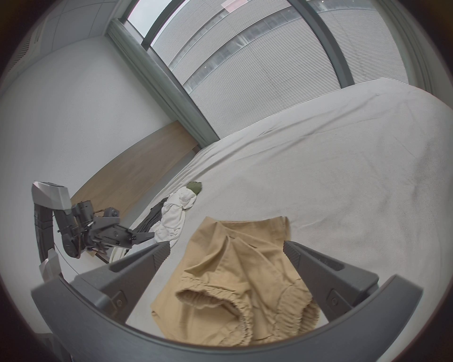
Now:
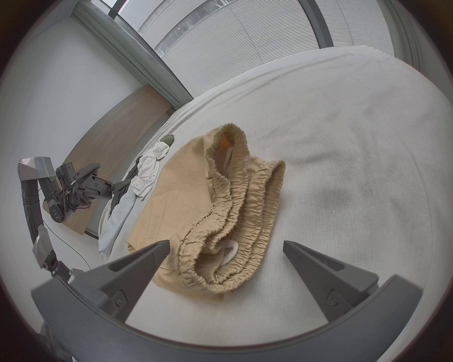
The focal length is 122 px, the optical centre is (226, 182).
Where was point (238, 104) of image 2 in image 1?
[274, 164]
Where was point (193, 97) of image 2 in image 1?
[219, 138]
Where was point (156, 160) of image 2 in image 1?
[182, 209]
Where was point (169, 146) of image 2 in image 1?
[196, 194]
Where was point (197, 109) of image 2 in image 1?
[225, 156]
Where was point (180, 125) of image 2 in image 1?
[208, 171]
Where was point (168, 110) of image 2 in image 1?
[194, 147]
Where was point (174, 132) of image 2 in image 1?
[202, 178]
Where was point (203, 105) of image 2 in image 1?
[232, 153]
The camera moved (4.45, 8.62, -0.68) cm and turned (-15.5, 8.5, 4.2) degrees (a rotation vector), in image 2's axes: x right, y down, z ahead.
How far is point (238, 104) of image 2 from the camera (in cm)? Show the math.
Same point in image 1: (274, 164)
Lens distortion: too large to triangulate
Depth by eye ≈ 33.7 cm
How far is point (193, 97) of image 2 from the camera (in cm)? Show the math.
Same point in image 1: (219, 138)
Lens distortion: too large to triangulate
Depth by eye ≈ 118.2 cm
